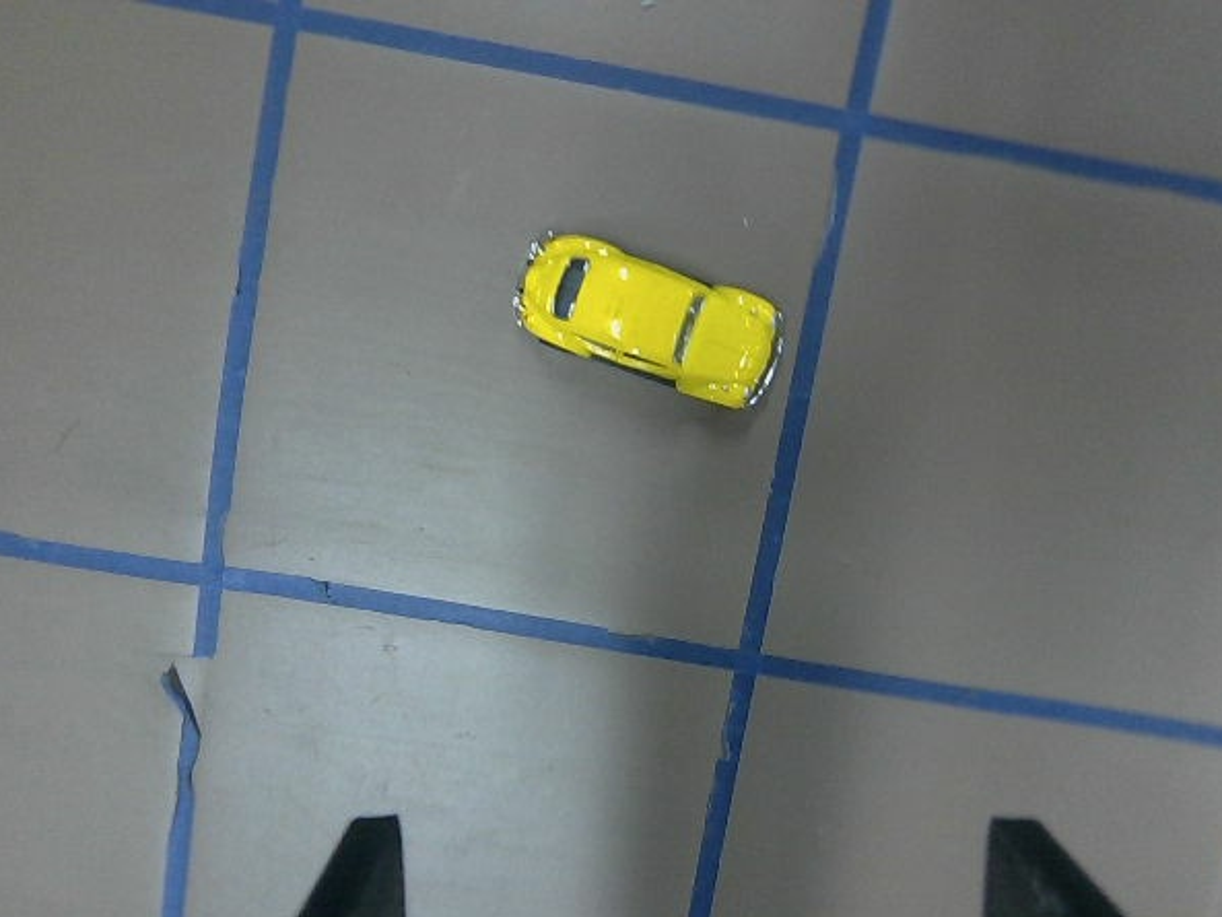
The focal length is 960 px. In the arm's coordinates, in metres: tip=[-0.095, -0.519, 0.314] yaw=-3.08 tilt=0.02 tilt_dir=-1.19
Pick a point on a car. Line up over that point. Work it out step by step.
Car: pixel (600, 303)
Where the gripper would land: (648, 553)
Gap right in the image ≈ -0.020 m
Gap up in the image ≈ 0.120 m
Image right, in the arm's axes = (cos(yaw), sin(yaw)) = (cos(-3.08), sin(-3.08)) = (-0.998, -0.062)
Image up, in the arm's axes = (-sin(yaw), cos(yaw)) = (0.062, -0.998)
Move = gap right × image right + gap up × image up = -0.020 × (-0.998, -0.062) + 0.120 × (0.062, -0.998) = (0.027, -0.119) m
Target = tip + move = (-0.095, -0.519) + (0.027, -0.119) = (-0.068, -0.638) m
Length of the move = √(0.027² + (-0.119)²) = 0.122 m
Lined up before the move (within 0.02 m)? 0.122 ≥ 0.02, so no
